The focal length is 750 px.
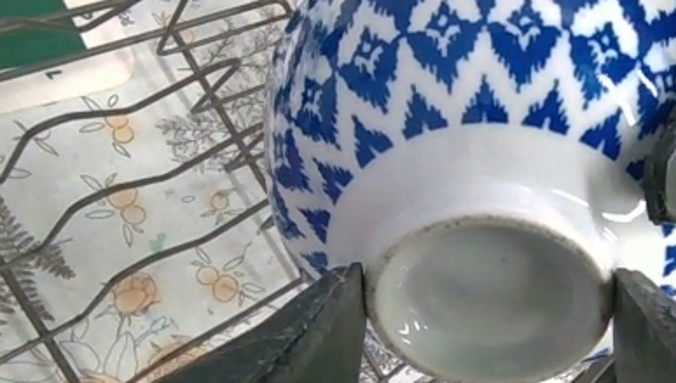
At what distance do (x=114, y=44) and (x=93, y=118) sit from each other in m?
0.036

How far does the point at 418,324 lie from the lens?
0.147 metres

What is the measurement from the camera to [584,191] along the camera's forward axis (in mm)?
136

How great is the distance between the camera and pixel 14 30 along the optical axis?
1.188 feet

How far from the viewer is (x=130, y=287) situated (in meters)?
0.348

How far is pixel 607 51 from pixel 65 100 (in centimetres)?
28.3

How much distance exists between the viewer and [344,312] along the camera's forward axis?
0.127 metres

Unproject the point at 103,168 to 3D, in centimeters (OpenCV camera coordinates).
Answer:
(-10.0, -1.0, 36.0)

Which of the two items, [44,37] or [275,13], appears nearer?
[44,37]

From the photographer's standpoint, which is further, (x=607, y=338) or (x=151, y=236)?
(x=151, y=236)

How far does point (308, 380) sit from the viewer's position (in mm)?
104

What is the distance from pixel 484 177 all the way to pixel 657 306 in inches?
1.58

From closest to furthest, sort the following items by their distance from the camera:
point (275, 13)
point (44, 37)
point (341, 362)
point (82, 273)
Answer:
point (341, 362), point (82, 273), point (44, 37), point (275, 13)

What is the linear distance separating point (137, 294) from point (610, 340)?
246 mm

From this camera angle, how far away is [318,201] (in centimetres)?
16.2

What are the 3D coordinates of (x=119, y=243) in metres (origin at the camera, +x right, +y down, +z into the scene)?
(-0.092, 0.023, 0.352)

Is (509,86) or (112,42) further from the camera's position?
(112,42)

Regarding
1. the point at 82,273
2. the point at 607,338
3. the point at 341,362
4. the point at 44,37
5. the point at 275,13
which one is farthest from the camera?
the point at 275,13

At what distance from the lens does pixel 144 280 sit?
351mm

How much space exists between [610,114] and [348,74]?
0.051 metres

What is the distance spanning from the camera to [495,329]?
0.476 ft

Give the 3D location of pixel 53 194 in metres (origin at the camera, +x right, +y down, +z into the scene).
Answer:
(-0.117, 0.002, 0.348)

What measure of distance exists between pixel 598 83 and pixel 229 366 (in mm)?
83
